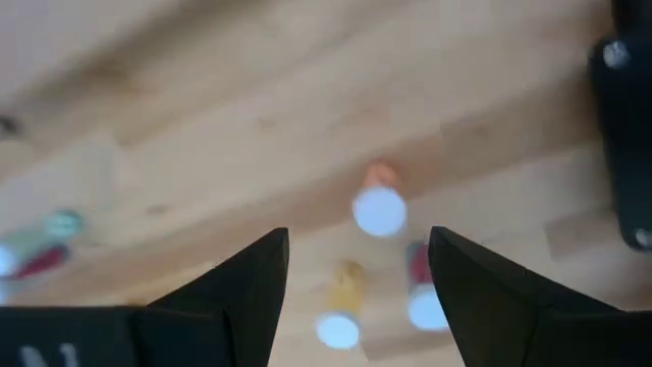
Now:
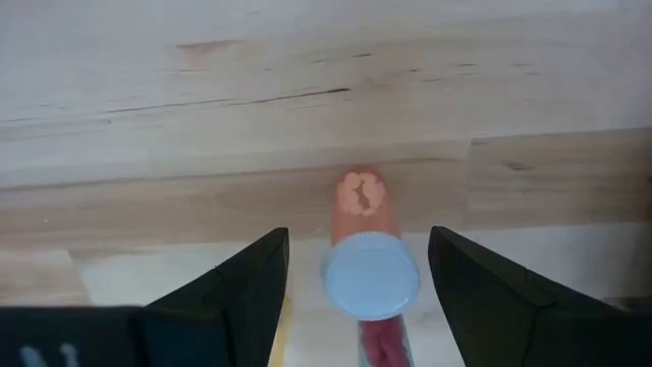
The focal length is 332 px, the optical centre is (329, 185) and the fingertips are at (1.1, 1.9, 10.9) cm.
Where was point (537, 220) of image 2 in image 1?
[510, 162]
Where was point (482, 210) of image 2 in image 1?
[467, 166]
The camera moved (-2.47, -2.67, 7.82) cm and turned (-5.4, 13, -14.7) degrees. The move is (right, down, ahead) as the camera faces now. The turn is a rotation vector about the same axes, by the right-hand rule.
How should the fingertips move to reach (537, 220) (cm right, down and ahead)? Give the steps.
In image 1: (510, 162)
Lens distortion: small
With the camera's turn undone = (510, 162) rotated by (5.4, -13, 14.7) degrees = (427, 168)
Parallax in x = 427 - 537 = -110 px
Pixels from centre = 427 - 329 = 98 px
Depth = (focal length * move right - pixels from centre * move ahead) / parallax = (332 * (-2.47) - 98 * 7.82) / (-110) = (-820.04 - 766.36) / (-110) = -1586.4 / (-110) = 14.4 cm
Right of the camera = (x - centre x) * depth / focal length = (537 - 329) * 14.4 / 332 = 9.0 cm
Down from the camera = (y - centre y) * depth / focal length = (220 - 185) * 14.4 / 332 = 1.5 cm
From the fingertips = (right, down, depth) - fingertips = (9.0, 1.5, 14.4) - (1.1, 1.9, 10.9) = (7.9, -0.4, 3.5) cm
If I closed now, would that point be between the fingertips? no
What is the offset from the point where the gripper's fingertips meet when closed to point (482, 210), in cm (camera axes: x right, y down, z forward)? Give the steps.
In image 1: (467, 166)
Lens distortion: small
With the camera's turn undone = (467, 166) rotated by (5.4, -13, 14.7) degrees = (390, 161)
Parallax in x = 390 - 482 = -92 px
Pixels from centre = 390 - 329 = 61 px
Depth = (focal length * move right - pixels from centre * move ahead) / parallax = (332 * (-2.47) - 61 * 7.82) / (-92) = (-820.04 - 477.02) / (-92) = -1297.06 / (-92) = 14.1 cm
Right of the camera = (x - centre x) * depth / focal length = (482 - 329) * 14.1 / 332 = 6.5 cm
Down from the camera = (y - centre y) * depth / focal length = (210 - 185) * 14.1 / 332 = 1.1 cm
From the fingertips = (right, down, depth) - fingertips = (6.5, 1.1, 14.1) - (1.1, 1.9, 10.9) = (5.4, -0.8, 3.2) cm
If I closed now, would that point be between the fingertips? no
